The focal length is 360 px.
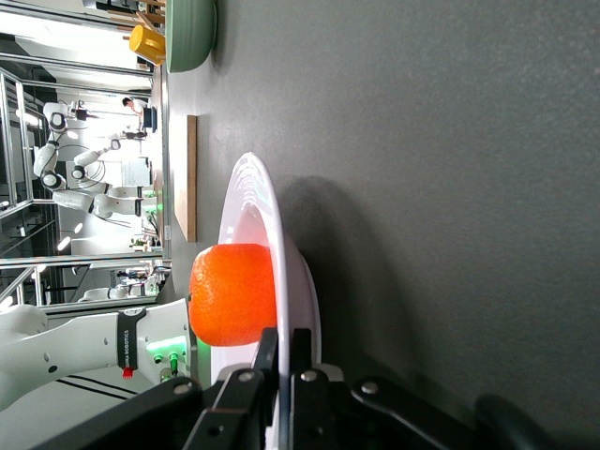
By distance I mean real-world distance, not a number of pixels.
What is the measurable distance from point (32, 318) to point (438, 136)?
85.3 centimetres

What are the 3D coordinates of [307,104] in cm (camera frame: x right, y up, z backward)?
(0.3, 7.3, -21.8)

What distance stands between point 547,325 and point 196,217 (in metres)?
0.635

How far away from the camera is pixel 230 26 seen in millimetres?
396

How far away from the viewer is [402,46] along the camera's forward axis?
0.454 feet

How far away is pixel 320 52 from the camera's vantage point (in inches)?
7.89

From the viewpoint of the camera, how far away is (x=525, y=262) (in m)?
0.096

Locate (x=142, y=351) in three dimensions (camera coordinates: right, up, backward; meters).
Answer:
(-0.313, -0.244, -0.706)

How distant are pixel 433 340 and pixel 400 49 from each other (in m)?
0.110

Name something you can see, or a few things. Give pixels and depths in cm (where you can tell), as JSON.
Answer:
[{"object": "plate", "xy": [292, 253]}, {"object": "orange", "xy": [232, 293], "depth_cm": 19.3}]

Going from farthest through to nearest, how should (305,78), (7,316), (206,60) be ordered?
(7,316)
(206,60)
(305,78)

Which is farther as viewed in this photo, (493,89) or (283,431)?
(283,431)

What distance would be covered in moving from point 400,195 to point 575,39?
70 millimetres

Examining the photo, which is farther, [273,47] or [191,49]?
[191,49]

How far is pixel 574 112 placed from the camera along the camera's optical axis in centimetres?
8.4

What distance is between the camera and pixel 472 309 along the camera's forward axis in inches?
4.39

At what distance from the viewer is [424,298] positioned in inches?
5.15

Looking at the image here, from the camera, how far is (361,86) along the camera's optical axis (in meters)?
0.164
